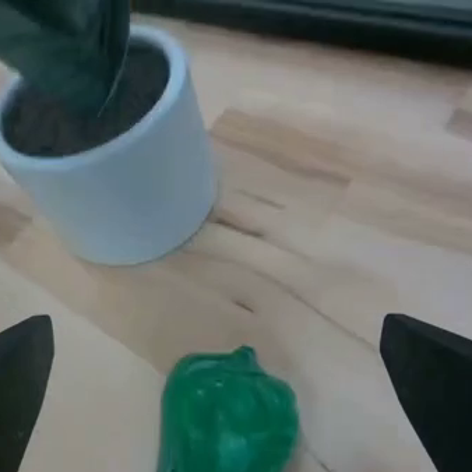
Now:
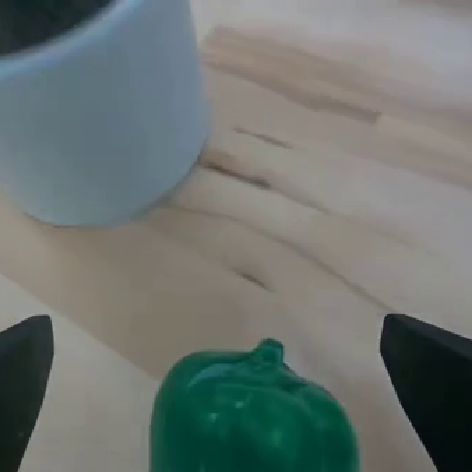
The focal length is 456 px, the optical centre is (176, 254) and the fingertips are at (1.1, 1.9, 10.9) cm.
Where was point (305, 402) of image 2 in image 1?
[260, 384]
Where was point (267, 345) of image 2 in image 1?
[242, 349]
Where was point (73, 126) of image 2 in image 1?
[114, 195]
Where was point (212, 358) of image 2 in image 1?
[202, 356]
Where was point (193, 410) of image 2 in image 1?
[187, 389]
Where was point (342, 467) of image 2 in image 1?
[284, 428]
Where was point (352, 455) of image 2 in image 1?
[293, 423]
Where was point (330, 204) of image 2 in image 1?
[309, 251]
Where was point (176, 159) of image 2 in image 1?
[190, 217]
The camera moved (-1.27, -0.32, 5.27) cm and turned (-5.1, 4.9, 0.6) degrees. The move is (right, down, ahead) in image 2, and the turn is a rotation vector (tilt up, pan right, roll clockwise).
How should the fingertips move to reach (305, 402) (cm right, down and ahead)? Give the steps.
Same point in image 1: (260, 384)
Lens distortion: small
With the camera's turn undone = (260, 384) rotated by (5.1, -4.9, -0.6) degrees = (220, 339)
Disparity in x = 220 - 305 = -85 px
Pixels from centre = 220 - 176 = 44 px
Depth = (focal length * move right - pixels from centre * move ahead) / disparity = (456 * (-1.27) - 44 * 5.27) / (-85) = (-579.12 - 231.88) / (-85) = -811 / (-85) = 9.5 cm
Right of the camera = (x - centre x) * depth / focal length = (305 - 176) * 9.5 / 456 = 2.7 cm
Down from the camera = (y - centre y) * depth / focal length = (402 - 254) * 9.5 / 456 = 3.1 cm
From the fingertips = (right, down, depth) - fingertips = (2.7, 3.1, 9.5) - (1.1, 1.9, 10.9) = (1.6, 1.2, -1.4) cm
Between the fingers? yes
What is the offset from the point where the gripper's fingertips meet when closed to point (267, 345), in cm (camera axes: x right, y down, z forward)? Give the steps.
Same point in image 1: (242, 349)
Lens distortion: small
With the camera's turn undone = (242, 349) rotated by (5.1, -4.9, -0.6) degrees = (203, 306)
Disparity in x = 203 - 267 = -64 px
Pixels from centre = 203 - 176 = 27 px
Depth = (focal length * move right - pixels from centre * move ahead) / disparity = (456 * (-1.27) - 27 * 5.27) / (-64) = (-579.12 - 142.29) / (-64) = -721.41 / (-64) = 11.3 cm
Right of the camera = (x - centre x) * depth / focal length = (267 - 176) * 11.3 / 456 = 2.3 cm
Down from the camera = (y - centre y) * depth / focal length = (345 - 254) * 11.3 / 456 = 2.3 cm
From the fingertips = (right, down, depth) - fingertips = (2.3, 2.3, 11.3) - (1.1, 1.9, 10.9) = (1.2, 0.4, 0.4) cm
Between the fingers? yes
